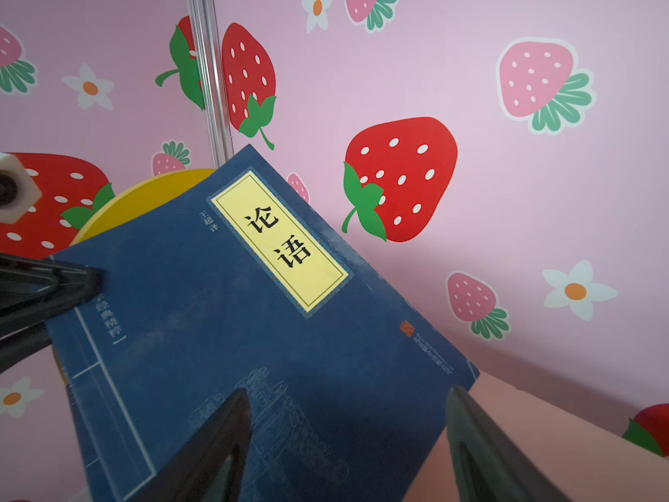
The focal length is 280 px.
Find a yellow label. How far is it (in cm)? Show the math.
Position in the image: (284, 244)
Edges: (258, 256), (298, 221)
Size in pixels = √((298 − 258)² + (256 − 221)²) = 53 px
Physical size ≈ 3.0 cm
Depth = focal length × physical size ÷ size in pixels = 280 × 3.0 ÷ 53 = 15.8 cm
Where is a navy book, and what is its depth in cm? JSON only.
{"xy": [239, 298], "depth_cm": 14.2}
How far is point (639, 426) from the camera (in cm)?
30.3
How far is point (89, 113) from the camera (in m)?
0.462
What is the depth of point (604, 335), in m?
0.302
